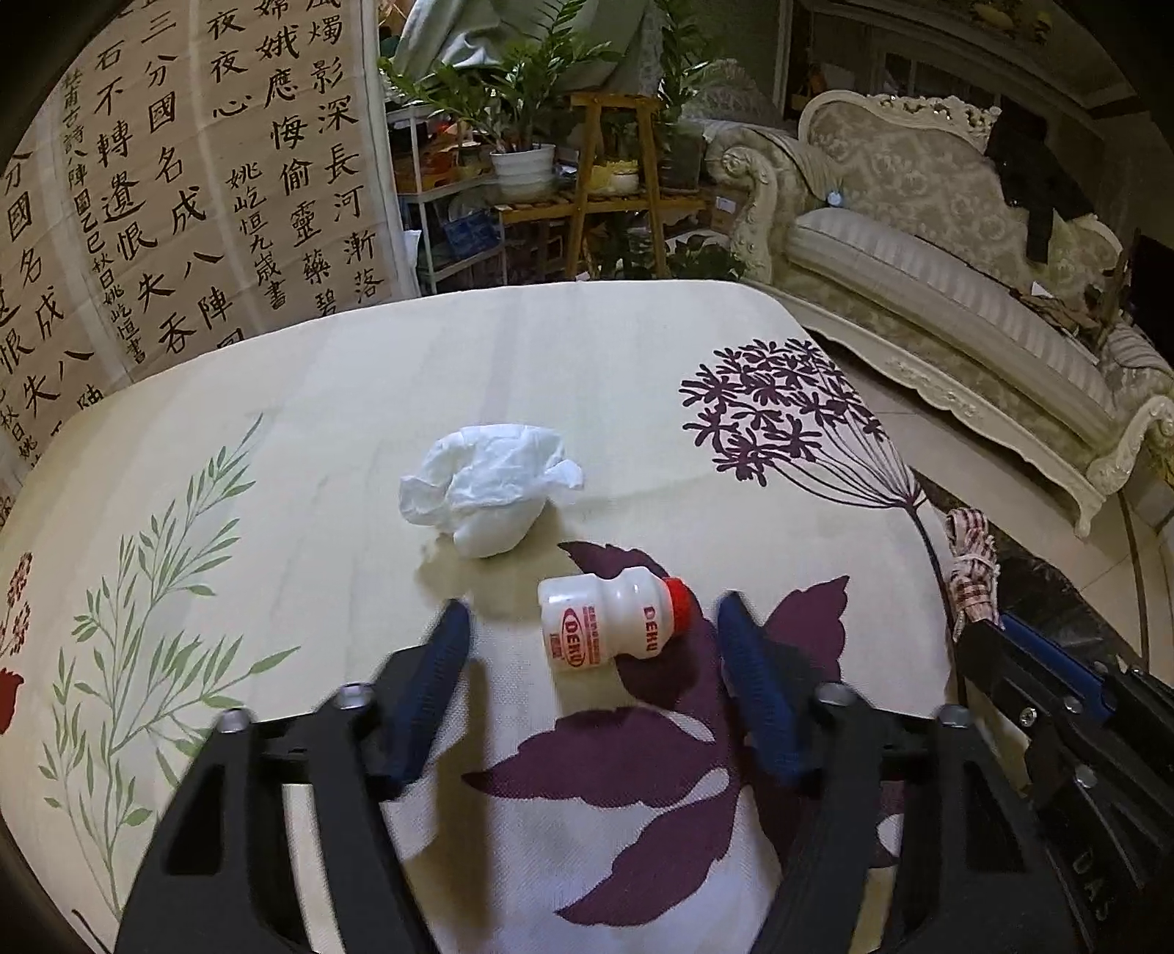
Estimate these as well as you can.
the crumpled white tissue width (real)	5 cm
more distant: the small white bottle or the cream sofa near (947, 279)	the cream sofa
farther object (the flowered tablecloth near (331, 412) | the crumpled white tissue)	the flowered tablecloth
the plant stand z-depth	84 cm
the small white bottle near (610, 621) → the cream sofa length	144 cm
